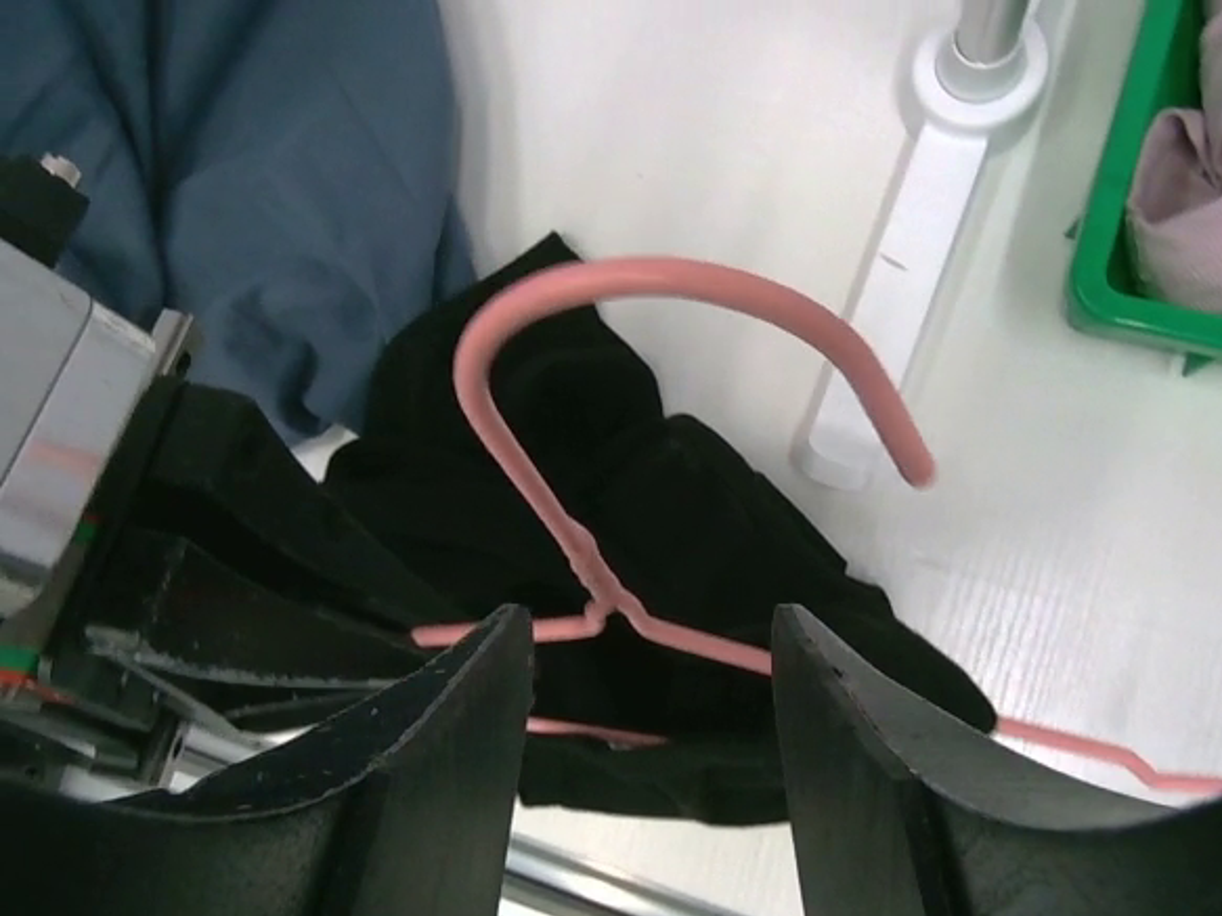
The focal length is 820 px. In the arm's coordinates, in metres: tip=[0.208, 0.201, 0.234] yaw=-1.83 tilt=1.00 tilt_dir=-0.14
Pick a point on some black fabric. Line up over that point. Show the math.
Black fabric: at (715, 550)
Going straight down, the gripper lands at: (734, 612)
Gap right in the picture ~ -0.006 m
Gap up in the picture ~ 0.023 m
Picture right, in the arm's axes = (cos(yaw), sin(yaw)) = (cos(-1.83), sin(-1.83)) = (-0.256, -0.967)
Picture up, in the arm's axes = (-sin(yaw), cos(yaw)) = (0.967, -0.256)
Move = gap right * picture right + gap up * picture up = -0.006 * (-0.256, -0.967) + 0.023 * (0.967, -0.256) = (0.024, 0.000) m
Target = tip + move = (0.208, 0.201) + (0.024, 0.000) = (0.232, 0.201) m
Length of the move = sqrt(0.024**2 + 0.000**2) = 0.024 m
Already lined up (within 0.02 m)? 0.024 >= 0.02, so no
